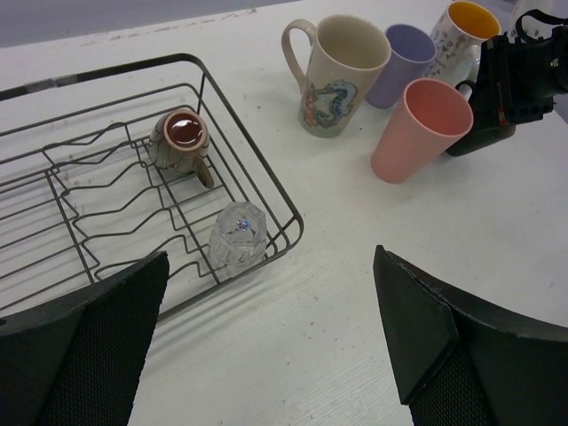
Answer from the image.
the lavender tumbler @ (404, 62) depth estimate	45.7 centimeters
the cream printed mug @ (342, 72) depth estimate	38.9 centimeters
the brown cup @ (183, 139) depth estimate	34.6 centimeters
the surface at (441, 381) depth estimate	8.6 centimeters
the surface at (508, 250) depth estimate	48.8 centimeters
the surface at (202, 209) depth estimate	42.6 centimeters
